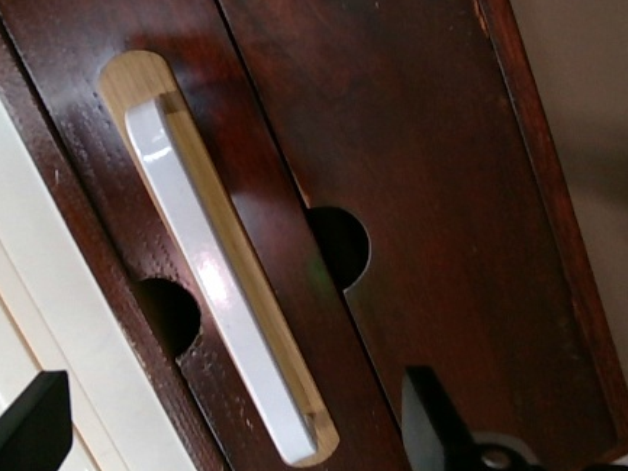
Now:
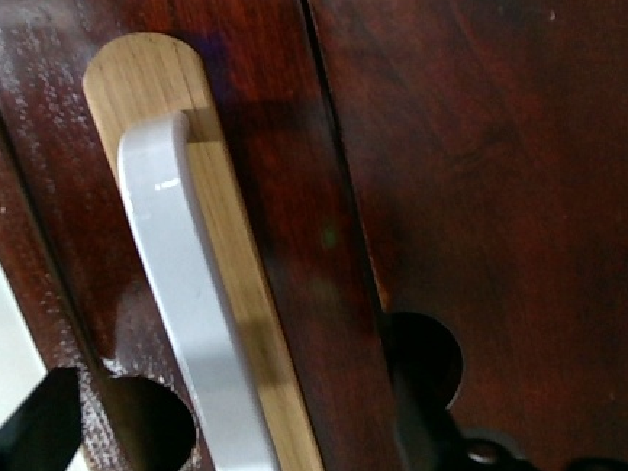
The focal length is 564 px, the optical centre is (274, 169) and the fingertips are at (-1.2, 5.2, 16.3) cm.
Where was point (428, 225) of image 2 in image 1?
[326, 146]
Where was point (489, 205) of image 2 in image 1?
[362, 128]
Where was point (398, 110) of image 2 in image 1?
[292, 76]
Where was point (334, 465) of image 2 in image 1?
[297, 326]
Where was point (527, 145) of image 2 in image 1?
[378, 87]
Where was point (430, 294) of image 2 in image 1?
[336, 192]
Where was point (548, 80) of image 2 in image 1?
[383, 44]
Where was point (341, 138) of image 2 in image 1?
[260, 98]
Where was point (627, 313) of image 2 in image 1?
[470, 190]
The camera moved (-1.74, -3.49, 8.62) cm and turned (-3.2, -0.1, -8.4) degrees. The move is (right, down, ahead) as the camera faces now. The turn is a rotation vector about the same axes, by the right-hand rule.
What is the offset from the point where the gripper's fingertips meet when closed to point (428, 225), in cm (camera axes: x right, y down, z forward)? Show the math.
In image 1: (326, 146)
Lens distortion: small
Without the rotation = (326, 146) rotated by (3.2, 0.1, 8.4) degrees = (332, 122)
Shift in y = 122 - 225 = -103 px
Pixels from centre = 122 - 169 = -47 px
Depth = (focal length * move down - pixels from centre * move ahead) / shift = (564 * (-3.49) - (-47) * 8.62) / (-103) = (-1968.36 - (-405.14)) / (-103) = -1563.22 / (-103) = 15.2 cm
Right of the camera = (x - centre x) * depth / focal length = (428 - 274) * 15.2 / 564 = 4.2 cm
Down from the camera = (y - centre y) * depth / focal length = (225 - 169) * 15.2 / 564 = 1.5 cm
From the fingertips = (right, down, depth) - fingertips = (4.2, 1.5, 15.2) - (-1.2, 5.2, 16.3) = (5.4, -3.7, -1.1) cm
Would closing now pinch that exact spot? no
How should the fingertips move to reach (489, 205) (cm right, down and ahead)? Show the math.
In image 1: (362, 128)
Lens distortion: small
Without the rotation = (362, 128) rotated by (3.2, 0.1, 8.4) degrees = (371, 110)
Shift in x = 371 - 489 = -118 px
Pixels from centre = 371 - 274 = 97 px
Depth = (focal length * move right - pixels from centre * move ahead) / shift = (564 * (-1.74) - 97 * 8.62) / (-118) = (-981.36 - 836.14) / (-118) = -1817.5 / (-118) = 15.4 cm
Right of the camera = (x - centre x) * depth / focal length = (489 - 274) * 15.4 / 564 = 5.9 cm
Down from the camera = (y - centre y) * depth / focal length = (205 - 169) * 15.4 / 564 = 1.0 cm
From the fingertips = (right, down, depth) - fingertips = (5.9, 1.0, 15.4) - (-1.2, 5.2, 16.3) = (7.1, -4.2, -0.9) cm
Would closing now pinch that exact spot? no
